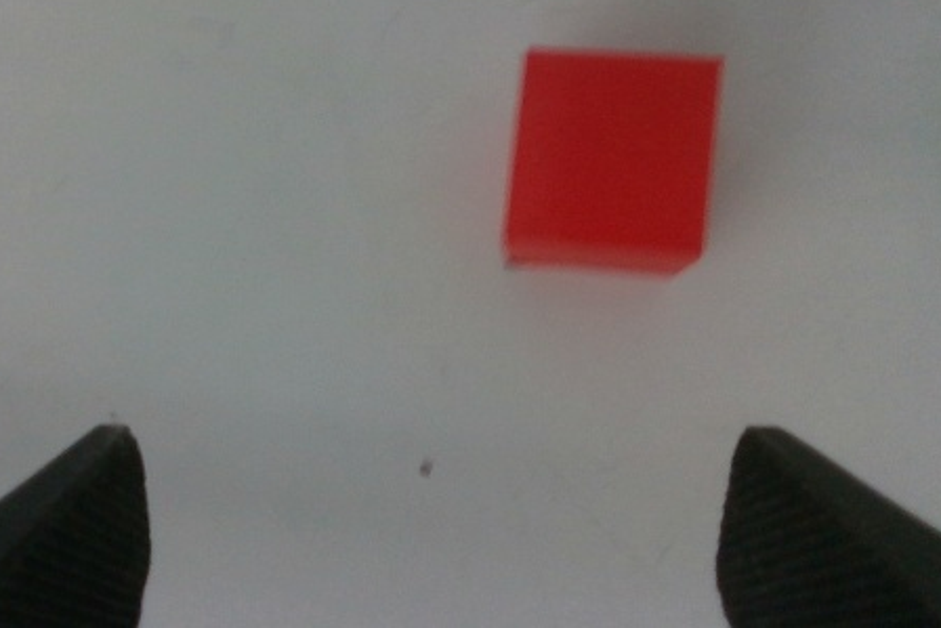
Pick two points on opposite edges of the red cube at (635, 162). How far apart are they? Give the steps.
Physical span ≈ 5.0 cm
Endpoints: (510, 155), (712, 167)
Apparent span = √((712 - 510)² + (167 - 155)²) = 202 px
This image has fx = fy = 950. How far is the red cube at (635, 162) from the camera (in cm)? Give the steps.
Depth = focal length · physical span / apparent span = 950 · 5.0 / 202 = 23.5 cm
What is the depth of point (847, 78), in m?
0.282
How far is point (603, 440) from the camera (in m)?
0.281
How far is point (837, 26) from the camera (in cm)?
28.4
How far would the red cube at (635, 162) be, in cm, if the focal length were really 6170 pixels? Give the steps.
Depth = focal length · physical span / apparent span = 6170 · 5.0 / 202 = 152.7 cm
